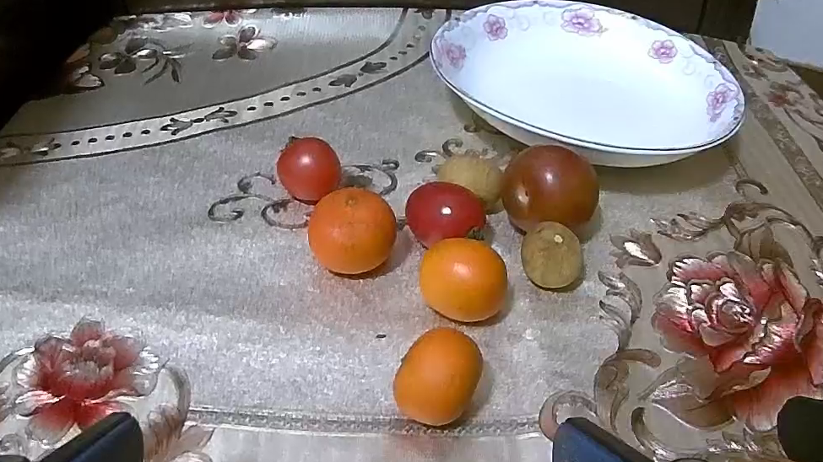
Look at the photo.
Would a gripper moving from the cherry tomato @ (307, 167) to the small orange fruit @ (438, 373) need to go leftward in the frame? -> no
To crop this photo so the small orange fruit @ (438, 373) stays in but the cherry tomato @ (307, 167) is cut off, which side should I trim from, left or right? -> left
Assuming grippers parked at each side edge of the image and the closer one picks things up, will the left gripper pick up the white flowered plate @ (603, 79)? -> no
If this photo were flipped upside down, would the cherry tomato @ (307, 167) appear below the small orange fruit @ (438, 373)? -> yes
